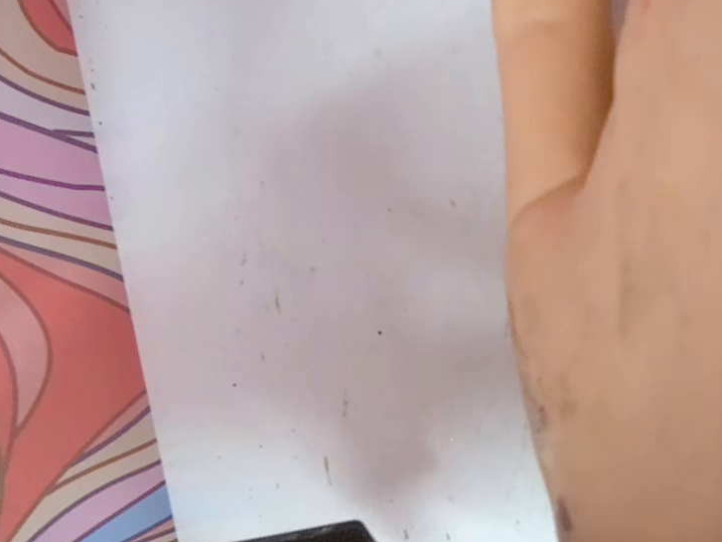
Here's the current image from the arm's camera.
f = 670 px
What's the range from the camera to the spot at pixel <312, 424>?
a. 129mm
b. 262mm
b
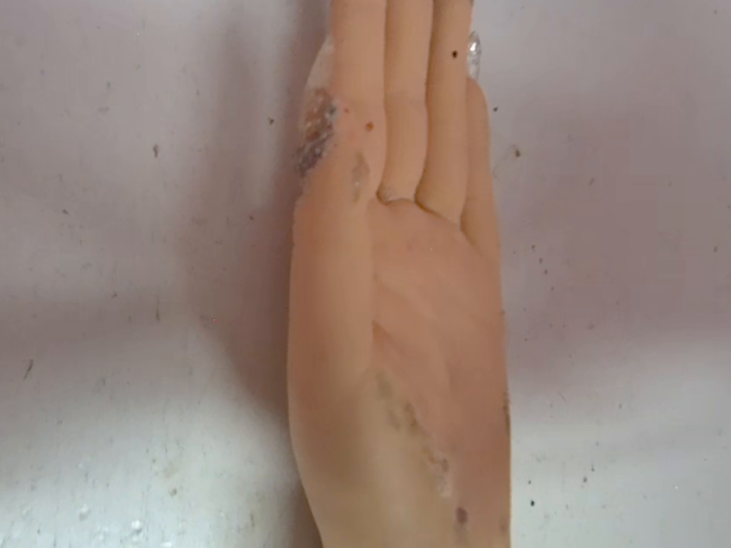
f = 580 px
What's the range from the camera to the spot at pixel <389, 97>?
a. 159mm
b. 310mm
a
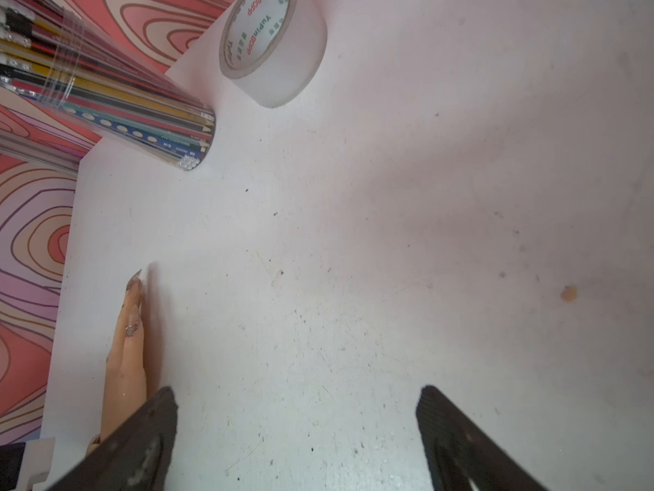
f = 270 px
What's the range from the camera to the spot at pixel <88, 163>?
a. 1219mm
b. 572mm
b
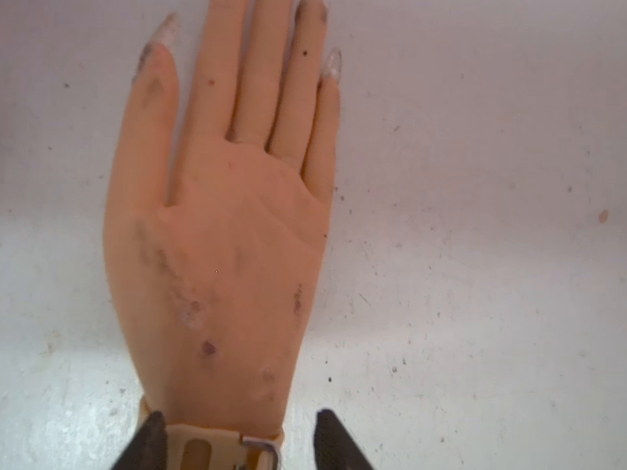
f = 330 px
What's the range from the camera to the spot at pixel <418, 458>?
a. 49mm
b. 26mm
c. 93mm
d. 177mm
d
